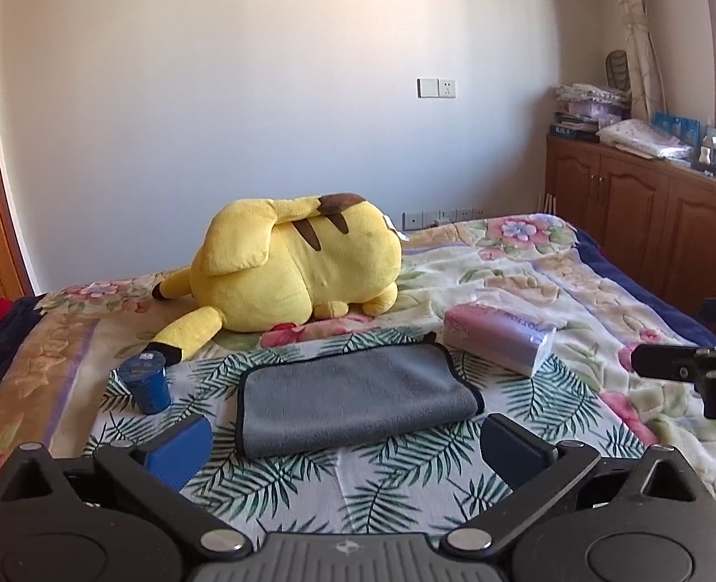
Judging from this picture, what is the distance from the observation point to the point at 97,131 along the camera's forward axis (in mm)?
1378

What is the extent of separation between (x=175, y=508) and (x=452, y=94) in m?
1.863

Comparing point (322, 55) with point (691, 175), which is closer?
point (691, 175)

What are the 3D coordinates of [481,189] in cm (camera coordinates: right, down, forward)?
(57.1, -47.7, 184.8)

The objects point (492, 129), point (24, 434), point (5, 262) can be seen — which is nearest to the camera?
point (24, 434)

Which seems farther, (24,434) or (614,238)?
(614,238)

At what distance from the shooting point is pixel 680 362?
15.3cm

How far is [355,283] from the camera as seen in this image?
0.742 m

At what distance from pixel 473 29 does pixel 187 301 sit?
1621 millimetres

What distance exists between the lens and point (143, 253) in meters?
1.647

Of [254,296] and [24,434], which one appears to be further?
[254,296]

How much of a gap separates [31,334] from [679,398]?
45.37 inches

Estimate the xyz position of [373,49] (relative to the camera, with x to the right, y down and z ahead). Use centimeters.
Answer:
(6.6, -98.8, 150.3)

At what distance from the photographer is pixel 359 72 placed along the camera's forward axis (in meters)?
1.533

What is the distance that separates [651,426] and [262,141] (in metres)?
1.585

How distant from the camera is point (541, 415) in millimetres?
472

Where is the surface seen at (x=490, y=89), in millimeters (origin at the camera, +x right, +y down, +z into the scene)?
(593, -910, 1653)

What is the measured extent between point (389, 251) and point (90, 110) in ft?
4.751

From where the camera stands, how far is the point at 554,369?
55.6 cm

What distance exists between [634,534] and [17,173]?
2.075 m

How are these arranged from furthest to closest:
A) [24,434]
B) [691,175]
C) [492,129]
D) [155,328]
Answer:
1. [492,129]
2. [691,175]
3. [155,328]
4. [24,434]

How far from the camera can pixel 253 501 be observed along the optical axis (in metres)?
0.373

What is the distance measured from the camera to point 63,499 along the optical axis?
5.8 cm
